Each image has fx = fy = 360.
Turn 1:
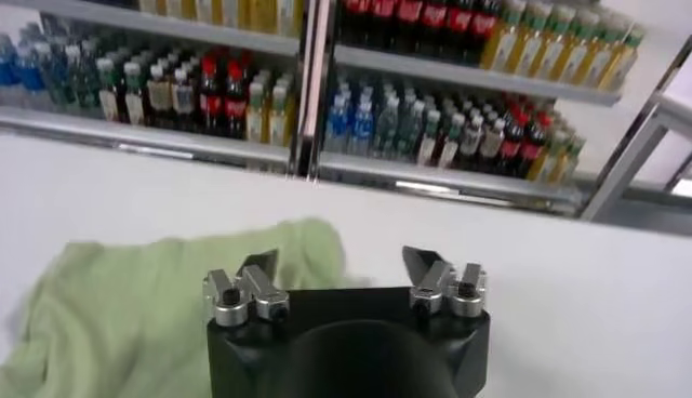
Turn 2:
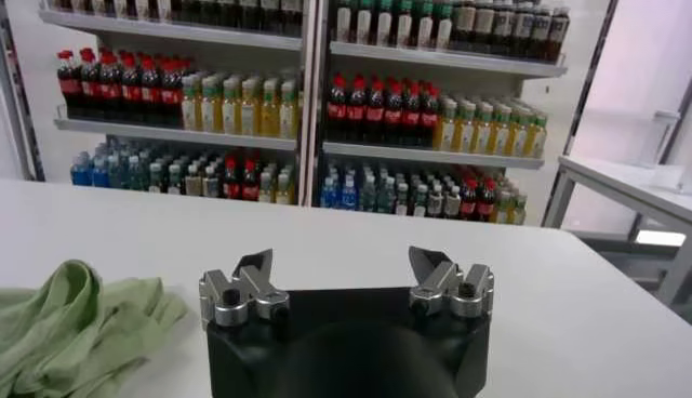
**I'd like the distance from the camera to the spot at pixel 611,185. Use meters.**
about 1.013 m

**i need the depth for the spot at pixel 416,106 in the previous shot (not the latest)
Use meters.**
about 1.118 m

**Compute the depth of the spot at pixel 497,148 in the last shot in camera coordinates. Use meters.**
about 1.429 m

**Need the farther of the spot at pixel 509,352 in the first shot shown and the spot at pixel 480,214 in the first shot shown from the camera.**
the spot at pixel 480,214 in the first shot shown

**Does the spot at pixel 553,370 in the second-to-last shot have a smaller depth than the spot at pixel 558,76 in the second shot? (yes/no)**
yes

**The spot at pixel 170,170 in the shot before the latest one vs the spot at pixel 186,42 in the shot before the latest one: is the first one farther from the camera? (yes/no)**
no

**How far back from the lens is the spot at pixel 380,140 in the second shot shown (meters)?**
about 1.423 m

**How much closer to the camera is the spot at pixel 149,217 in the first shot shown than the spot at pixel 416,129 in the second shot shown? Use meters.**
1.184 m

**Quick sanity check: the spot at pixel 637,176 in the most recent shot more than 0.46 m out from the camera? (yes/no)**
yes

